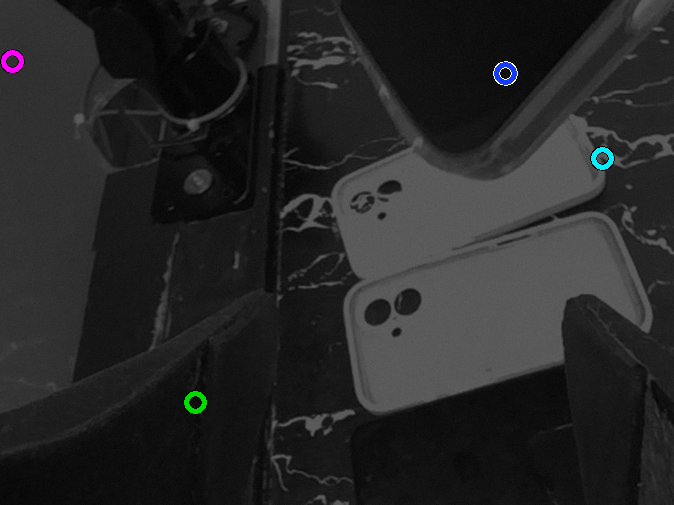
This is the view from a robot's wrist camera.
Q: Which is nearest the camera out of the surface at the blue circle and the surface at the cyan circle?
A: the surface at the blue circle
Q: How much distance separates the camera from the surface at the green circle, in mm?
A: 106 millimeters
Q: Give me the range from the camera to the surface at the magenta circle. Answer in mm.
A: 641 millimeters
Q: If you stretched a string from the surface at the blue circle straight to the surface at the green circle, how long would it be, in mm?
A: 73 millimeters
